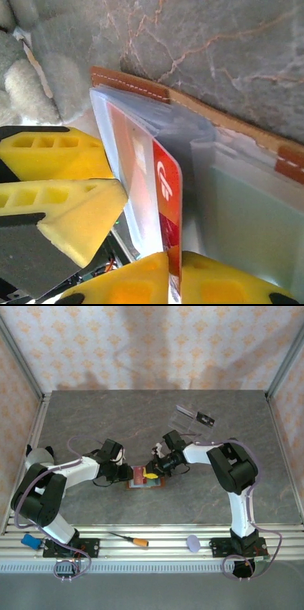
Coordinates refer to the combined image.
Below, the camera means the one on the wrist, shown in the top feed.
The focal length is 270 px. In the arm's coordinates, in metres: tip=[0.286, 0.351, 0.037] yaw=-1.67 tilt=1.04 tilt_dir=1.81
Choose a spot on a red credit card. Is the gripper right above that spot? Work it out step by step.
Red credit card: at (168, 192)
Where the gripper would land: (205, 246)
Offset right in the picture ~ -0.006 m
Offset up in the picture ~ 0.032 m
Picture right, in the arm's axes = (cos(yaw), sin(yaw)) = (cos(-1.67), sin(-1.67)) = (-0.099, -0.995)
Picture up, in the arm's axes = (-sin(yaw), cos(yaw)) = (0.995, -0.099)
Move = offset right * picture right + offset up * picture up = -0.006 * (-0.099, -0.995) + 0.032 * (0.995, -0.099) = (0.032, 0.003) m
Goal = tip + move = (0.286, 0.351) + (0.032, 0.003) = (0.318, 0.354) m
Length of the move = sqrt(0.032**2 + 0.003**2) = 0.032 m
Lined up (within 0.02 m)? 0.032 >= 0.02, so no
